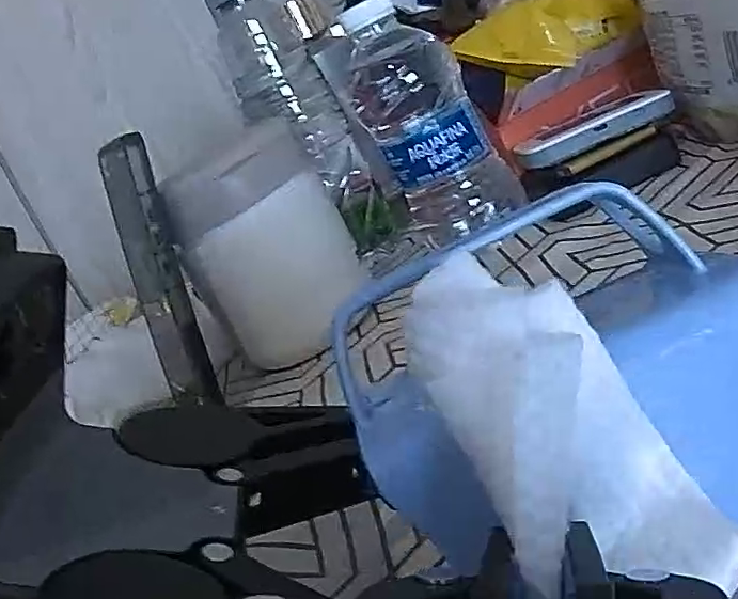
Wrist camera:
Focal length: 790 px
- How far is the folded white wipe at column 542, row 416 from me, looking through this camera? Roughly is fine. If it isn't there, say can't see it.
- 13 centimeters
